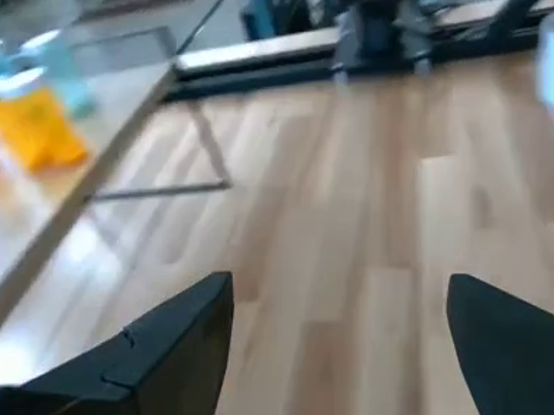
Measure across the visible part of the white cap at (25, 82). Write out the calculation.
Real span ≈ 2.9 cm
Opposite edges: (1, 92), (44, 75)
Span in the image = √((44 - 1)² + (92 - 75)²) = 46 px
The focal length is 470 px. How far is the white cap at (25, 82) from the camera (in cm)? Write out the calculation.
Distance = focal length × real span / span in the image = 470 × 2.9 / 46 = 29.6 cm
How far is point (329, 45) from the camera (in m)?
0.70
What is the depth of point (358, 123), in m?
0.56
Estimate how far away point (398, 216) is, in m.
0.42
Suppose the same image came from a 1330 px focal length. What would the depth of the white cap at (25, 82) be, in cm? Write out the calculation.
Distance = focal length × real span / span in the image = 1330 × 2.9 / 46 = 83.8 cm
